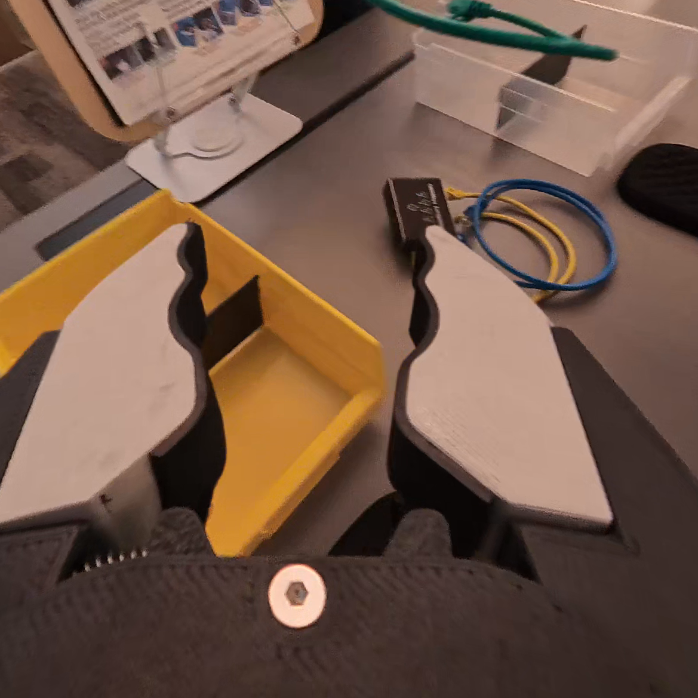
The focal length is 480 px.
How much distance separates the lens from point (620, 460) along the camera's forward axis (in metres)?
0.075

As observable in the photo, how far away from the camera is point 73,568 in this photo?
0.060 m

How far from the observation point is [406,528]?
6.6 cm

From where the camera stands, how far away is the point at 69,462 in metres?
0.068

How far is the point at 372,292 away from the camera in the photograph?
513 millimetres

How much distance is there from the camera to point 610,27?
1.993 feet

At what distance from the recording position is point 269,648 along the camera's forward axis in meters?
0.052

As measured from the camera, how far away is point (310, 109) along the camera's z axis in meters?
0.677
